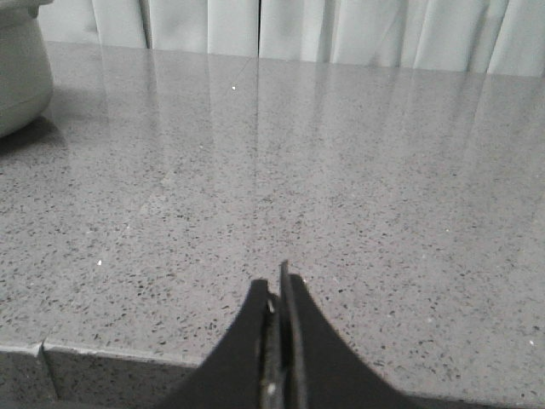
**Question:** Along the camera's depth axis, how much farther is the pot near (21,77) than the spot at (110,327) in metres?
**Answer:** Seen from the camera, the pot near (21,77) lies further off than the spot at (110,327) by about 0.146 m.

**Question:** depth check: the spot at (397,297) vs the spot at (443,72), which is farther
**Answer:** Between the spot at (397,297) and the spot at (443,72), the one lying at greater depth is the spot at (443,72).

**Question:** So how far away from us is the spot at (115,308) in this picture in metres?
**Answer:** The spot at (115,308) sits 0.208 m from the camera.

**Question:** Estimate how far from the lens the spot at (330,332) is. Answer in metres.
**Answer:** The distance from the camera to the spot at (330,332) comes out to 0.084 m.

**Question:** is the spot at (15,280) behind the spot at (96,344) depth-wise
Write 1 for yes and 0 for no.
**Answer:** 1

